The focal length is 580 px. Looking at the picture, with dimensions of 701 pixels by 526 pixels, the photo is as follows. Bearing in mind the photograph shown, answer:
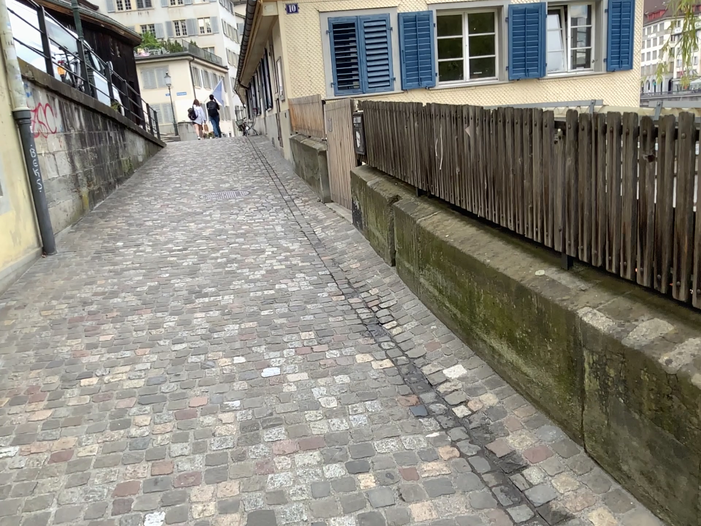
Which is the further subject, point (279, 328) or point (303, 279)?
point (303, 279)

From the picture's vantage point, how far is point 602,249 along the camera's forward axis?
2154 mm

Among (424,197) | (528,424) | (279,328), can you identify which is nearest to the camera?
(528,424)

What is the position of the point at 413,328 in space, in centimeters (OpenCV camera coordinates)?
(42, 40, 352)

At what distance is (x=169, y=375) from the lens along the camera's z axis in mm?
3143

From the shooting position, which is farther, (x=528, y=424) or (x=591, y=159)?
(x=528, y=424)

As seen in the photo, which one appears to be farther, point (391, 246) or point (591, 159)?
point (391, 246)

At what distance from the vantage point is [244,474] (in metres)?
2.29

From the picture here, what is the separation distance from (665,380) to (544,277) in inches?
31.4

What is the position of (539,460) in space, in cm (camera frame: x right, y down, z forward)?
(75, 76, 225)

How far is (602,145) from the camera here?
81.4 inches

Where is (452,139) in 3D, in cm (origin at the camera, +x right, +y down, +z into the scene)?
(62, -72, 337)

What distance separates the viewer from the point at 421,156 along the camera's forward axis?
12.8 feet

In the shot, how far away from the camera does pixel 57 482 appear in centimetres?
228

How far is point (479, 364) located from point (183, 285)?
8.42 feet

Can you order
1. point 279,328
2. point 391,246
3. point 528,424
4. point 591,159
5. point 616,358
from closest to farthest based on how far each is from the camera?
point 616,358
point 591,159
point 528,424
point 279,328
point 391,246

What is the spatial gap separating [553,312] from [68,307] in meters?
3.45

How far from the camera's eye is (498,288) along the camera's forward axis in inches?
106

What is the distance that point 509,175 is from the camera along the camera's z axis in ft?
9.07

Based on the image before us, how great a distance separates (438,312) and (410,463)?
138cm

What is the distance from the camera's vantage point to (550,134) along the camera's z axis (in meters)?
2.38

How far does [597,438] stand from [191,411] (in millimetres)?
1775

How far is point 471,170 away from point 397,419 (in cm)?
142
